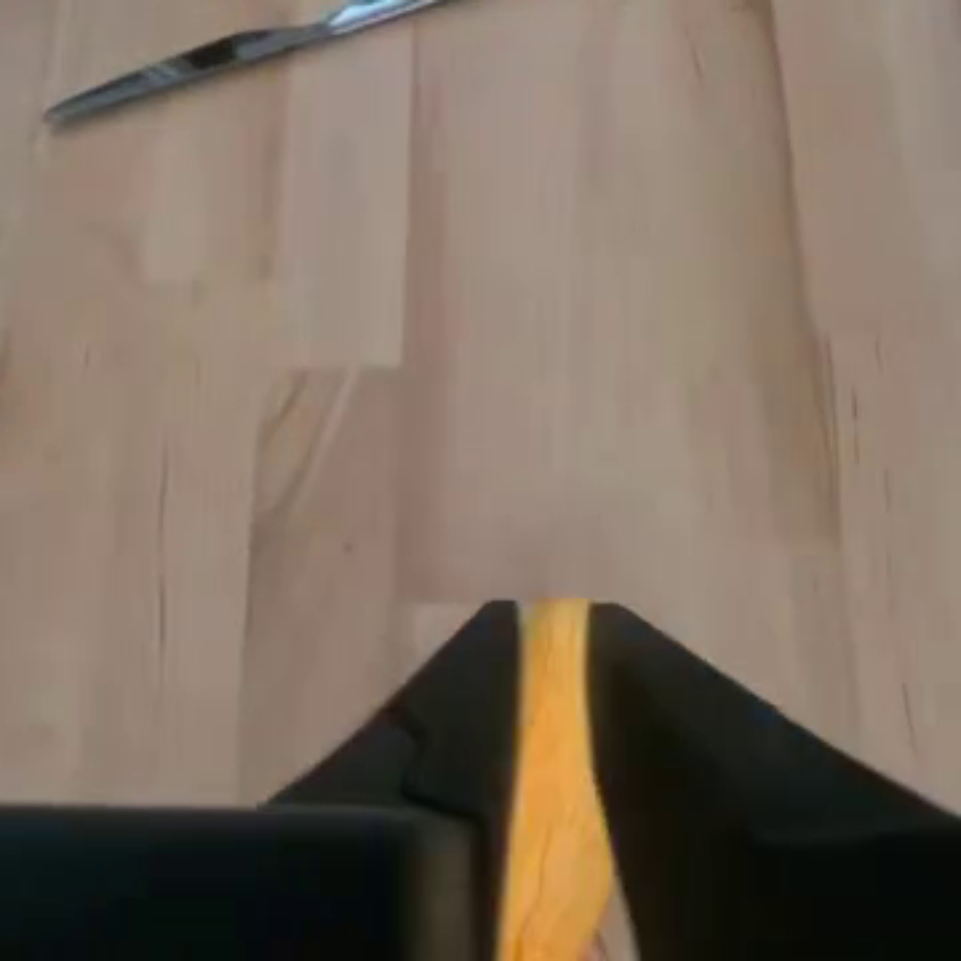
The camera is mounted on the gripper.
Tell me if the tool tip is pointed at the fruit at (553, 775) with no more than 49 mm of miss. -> Nope.
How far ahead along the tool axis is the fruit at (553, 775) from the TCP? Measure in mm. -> 73 mm.
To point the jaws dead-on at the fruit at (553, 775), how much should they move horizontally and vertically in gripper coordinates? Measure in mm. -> 6 mm right, then 81 mm down.
